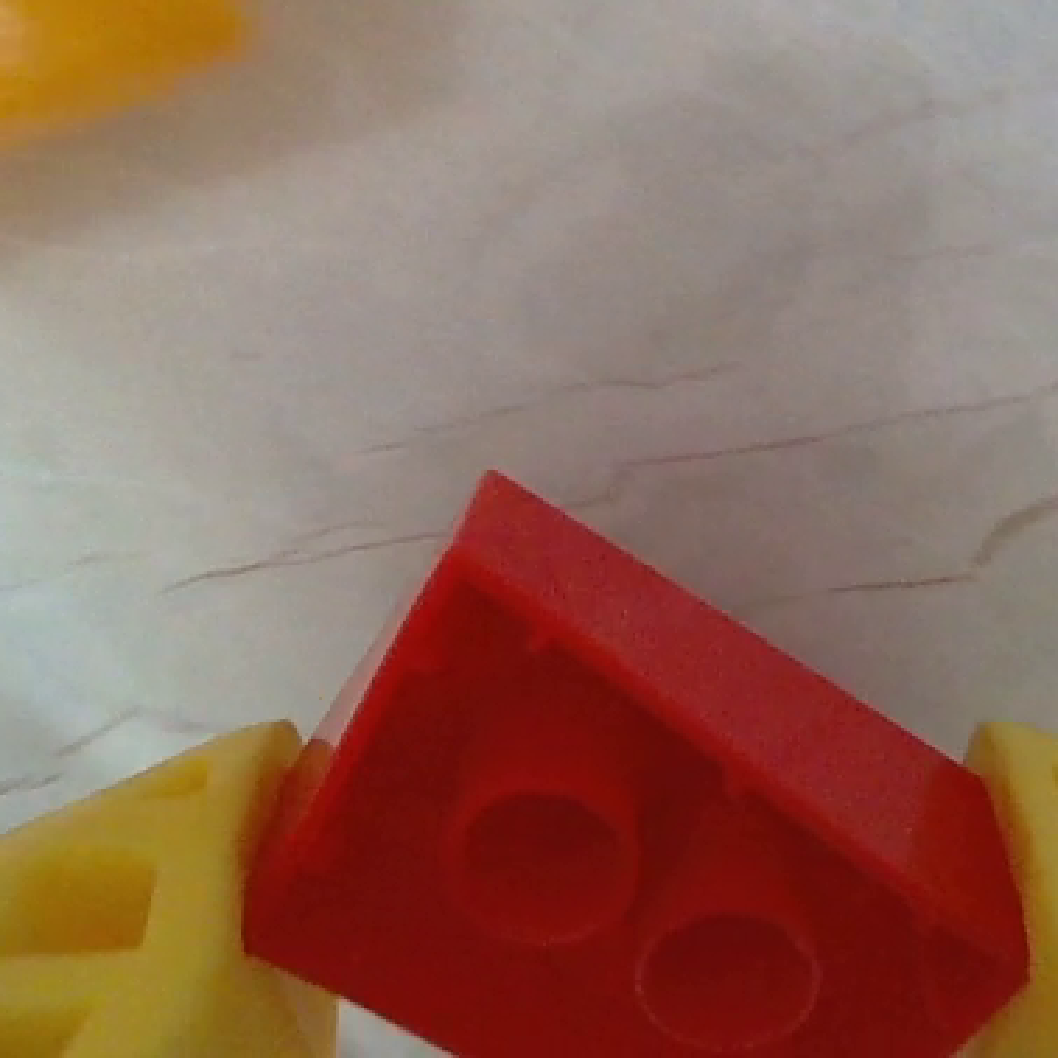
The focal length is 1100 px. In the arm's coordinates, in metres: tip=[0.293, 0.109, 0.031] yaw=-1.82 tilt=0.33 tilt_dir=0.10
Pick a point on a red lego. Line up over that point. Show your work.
Red lego: at (633, 835)
Spot straight below the gripper: (636, 804)
Offset right in the image ≈ 0.003 m
Offset up in the image ≈ 0.010 m (measured in the arm's xy plane; from this camera angle, the point appears below the landing spot)
Image right, in the arm's axes = (cos(yaw), sin(yaw)) = (cos(-1.82), sin(-1.82)) = (-0.247, -0.969)
Image up, in the arm's axes = (-sin(yaw), cos(yaw)) = (0.969, -0.247)
Move = offset right × image right + offset up × image up = 0.003 × (-0.247, -0.969) + 0.010 × (0.969, -0.247) = (0.009, -0.005) m
Goal = tip + move = (0.293, 0.109) + (0.009, -0.005) = (0.302, 0.104) m
Distance to move = √(0.009² + (-0.005)²) = 0.010 m
Lined up to begin with (within 0.02 m)? 0.010 < 0.02, so yes
